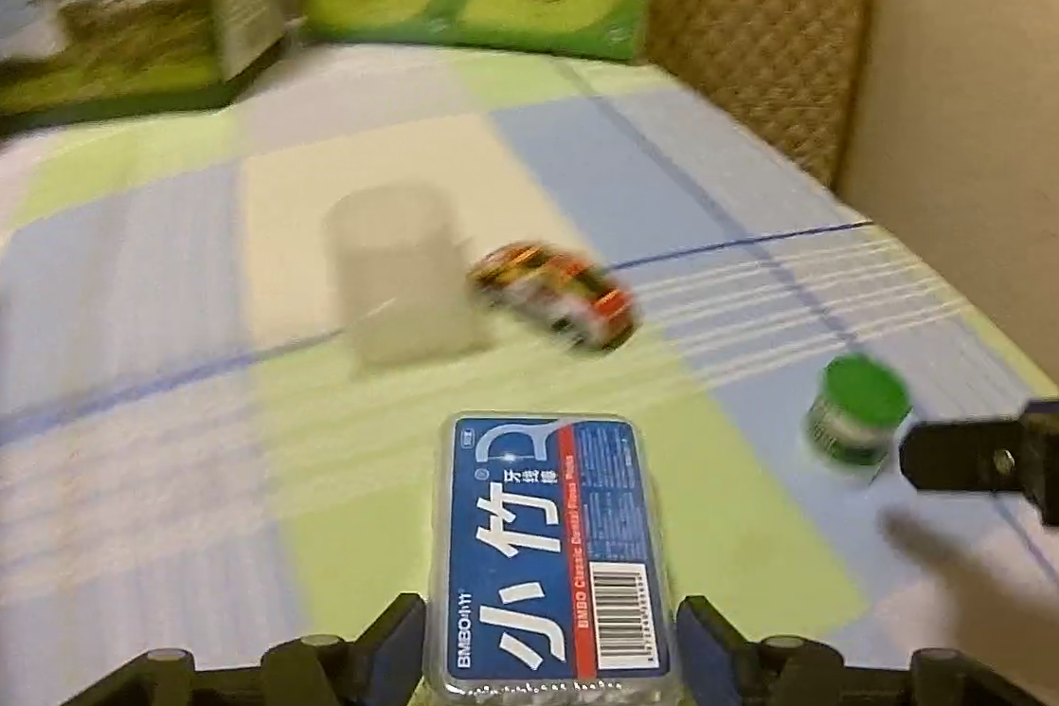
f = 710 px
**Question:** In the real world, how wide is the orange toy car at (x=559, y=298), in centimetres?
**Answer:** ~3.1 cm

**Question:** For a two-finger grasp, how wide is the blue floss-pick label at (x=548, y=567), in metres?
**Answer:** ~0.044 m

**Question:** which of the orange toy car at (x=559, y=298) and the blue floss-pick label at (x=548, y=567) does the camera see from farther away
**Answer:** the orange toy car

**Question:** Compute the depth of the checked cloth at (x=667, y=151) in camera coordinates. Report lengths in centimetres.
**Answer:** ~37.3 cm

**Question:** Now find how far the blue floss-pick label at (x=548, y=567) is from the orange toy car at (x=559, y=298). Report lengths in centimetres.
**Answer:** ~13.0 cm

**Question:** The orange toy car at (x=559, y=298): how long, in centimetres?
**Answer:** ~6.4 cm

